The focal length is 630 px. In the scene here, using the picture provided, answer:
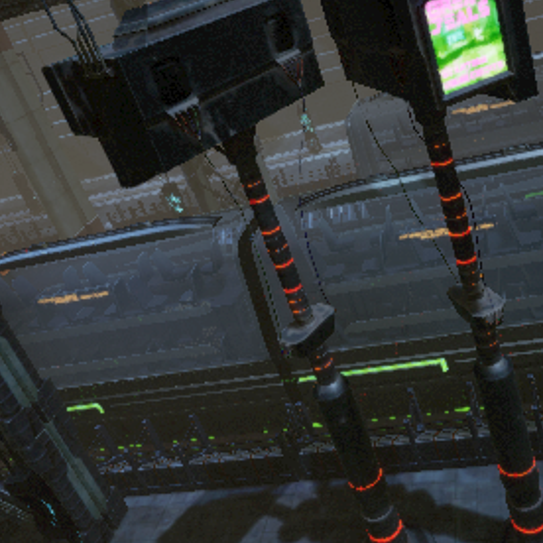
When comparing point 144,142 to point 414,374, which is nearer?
point 144,142

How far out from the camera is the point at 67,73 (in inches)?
268

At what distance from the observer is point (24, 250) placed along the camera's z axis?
1600 cm

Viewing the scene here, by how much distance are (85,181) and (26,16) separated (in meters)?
10.3

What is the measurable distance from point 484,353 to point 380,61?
4.21 m

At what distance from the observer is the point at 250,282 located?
1358 cm

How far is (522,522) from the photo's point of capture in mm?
9685

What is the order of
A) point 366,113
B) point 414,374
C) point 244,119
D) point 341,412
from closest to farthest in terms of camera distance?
point 244,119 < point 341,412 < point 414,374 < point 366,113

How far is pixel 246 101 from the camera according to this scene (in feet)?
23.8

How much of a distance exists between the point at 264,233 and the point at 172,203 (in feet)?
63.6

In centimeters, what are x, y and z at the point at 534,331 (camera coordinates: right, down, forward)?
(518, 115, 1186)

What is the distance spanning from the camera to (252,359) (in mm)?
14203

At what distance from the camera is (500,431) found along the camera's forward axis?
349 inches

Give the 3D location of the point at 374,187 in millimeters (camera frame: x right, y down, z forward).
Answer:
(2121, -1716, 12324)

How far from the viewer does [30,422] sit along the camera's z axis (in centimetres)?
1279

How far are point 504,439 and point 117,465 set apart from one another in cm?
952

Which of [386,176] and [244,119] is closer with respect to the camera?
[244,119]

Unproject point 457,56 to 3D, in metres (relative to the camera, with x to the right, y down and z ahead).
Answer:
(1.72, -1.99, 5.42)

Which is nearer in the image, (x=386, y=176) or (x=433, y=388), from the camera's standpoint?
(x=386, y=176)

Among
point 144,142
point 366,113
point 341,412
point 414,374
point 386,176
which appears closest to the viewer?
point 144,142

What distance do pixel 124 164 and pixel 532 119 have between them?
14.4 meters

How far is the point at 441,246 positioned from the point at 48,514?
31.3ft

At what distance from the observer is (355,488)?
33.7ft
